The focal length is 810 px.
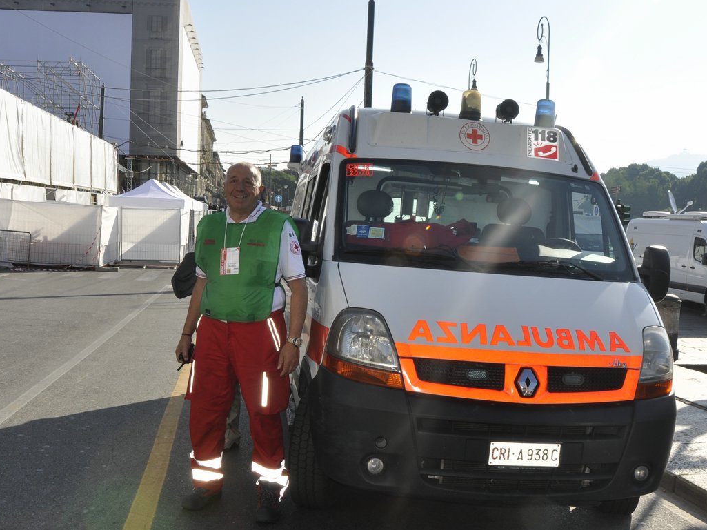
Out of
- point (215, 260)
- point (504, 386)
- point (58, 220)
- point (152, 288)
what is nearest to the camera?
point (504, 386)

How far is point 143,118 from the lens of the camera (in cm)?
6584

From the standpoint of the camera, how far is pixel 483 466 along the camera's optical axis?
3.59 m

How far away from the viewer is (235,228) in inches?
168

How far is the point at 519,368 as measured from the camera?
361cm

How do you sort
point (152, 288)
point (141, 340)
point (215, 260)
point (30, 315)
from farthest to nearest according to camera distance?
point (152, 288) > point (30, 315) > point (141, 340) > point (215, 260)

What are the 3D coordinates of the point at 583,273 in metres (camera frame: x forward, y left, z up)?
(4.32, -1.23, -0.05)

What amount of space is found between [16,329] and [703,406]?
28.2 feet

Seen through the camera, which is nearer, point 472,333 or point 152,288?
point 472,333

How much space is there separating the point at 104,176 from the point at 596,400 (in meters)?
42.9

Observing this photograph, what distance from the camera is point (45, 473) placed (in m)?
4.86

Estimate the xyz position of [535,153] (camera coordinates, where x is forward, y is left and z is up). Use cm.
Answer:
(501, -113, 69)

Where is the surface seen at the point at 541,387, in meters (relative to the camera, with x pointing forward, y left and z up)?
(3.61, -0.85, -0.55)

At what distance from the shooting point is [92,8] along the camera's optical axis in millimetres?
67632

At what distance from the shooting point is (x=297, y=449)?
4144 millimetres

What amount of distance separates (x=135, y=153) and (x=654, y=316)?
65.0 m

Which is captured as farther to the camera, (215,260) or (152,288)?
(152,288)

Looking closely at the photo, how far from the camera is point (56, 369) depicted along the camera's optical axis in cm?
820

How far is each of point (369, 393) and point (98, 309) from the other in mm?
11288

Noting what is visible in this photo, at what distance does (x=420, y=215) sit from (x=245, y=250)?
1.10m

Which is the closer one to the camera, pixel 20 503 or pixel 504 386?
pixel 504 386

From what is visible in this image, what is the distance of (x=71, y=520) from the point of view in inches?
162

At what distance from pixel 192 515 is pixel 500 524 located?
5.47 feet
